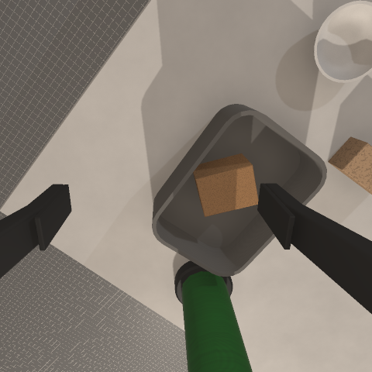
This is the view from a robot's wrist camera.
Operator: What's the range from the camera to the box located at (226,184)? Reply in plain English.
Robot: Seen from the camera, the box located at (226,184) lies at a depth of 14.1 inches.
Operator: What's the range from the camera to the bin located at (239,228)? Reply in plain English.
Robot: Seen from the camera, the bin located at (239,228) lies at a depth of 17.4 inches.
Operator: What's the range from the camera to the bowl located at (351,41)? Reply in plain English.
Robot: Seen from the camera, the bowl located at (351,41) lies at a depth of 14.1 inches.
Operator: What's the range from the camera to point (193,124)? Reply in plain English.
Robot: Seen from the camera, point (193,124) lies at a depth of 15.1 inches.
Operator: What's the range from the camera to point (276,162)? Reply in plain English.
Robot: Seen from the camera, point (276,162) lies at a depth of 16.1 inches.
